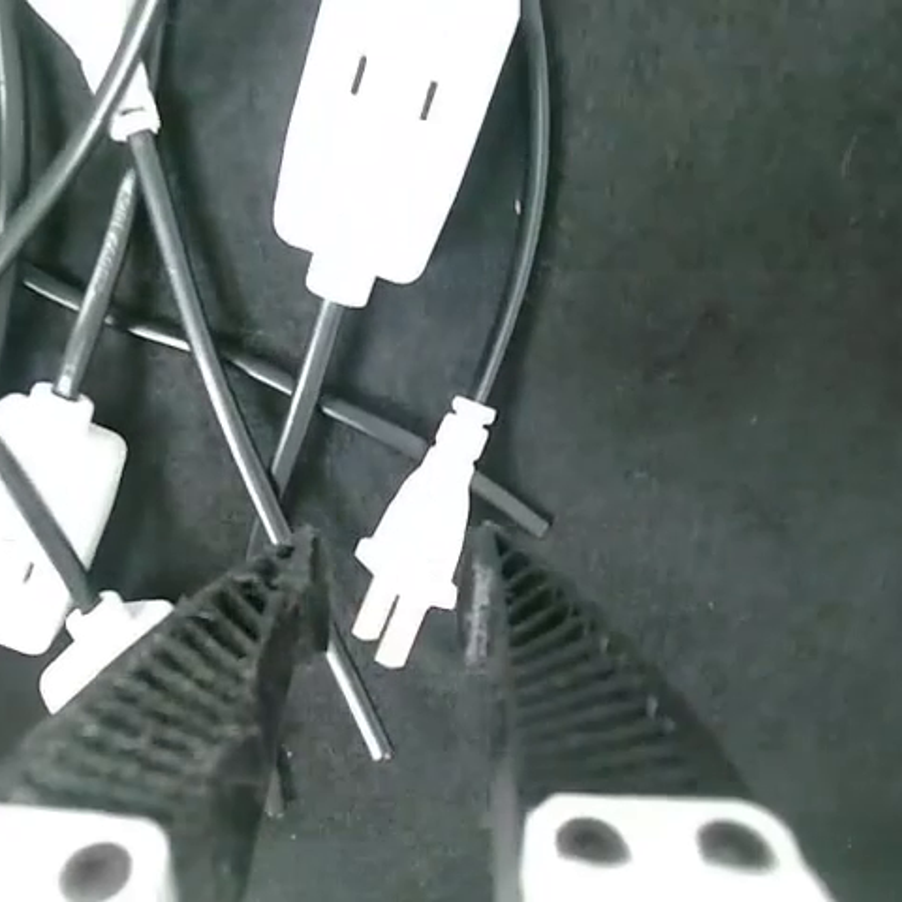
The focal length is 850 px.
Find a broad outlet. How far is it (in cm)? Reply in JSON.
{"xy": [388, 132], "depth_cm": 13.9}
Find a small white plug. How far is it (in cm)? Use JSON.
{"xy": [425, 536], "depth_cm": 16.1}
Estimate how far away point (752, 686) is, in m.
0.185
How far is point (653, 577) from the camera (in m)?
0.179
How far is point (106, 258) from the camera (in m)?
0.163
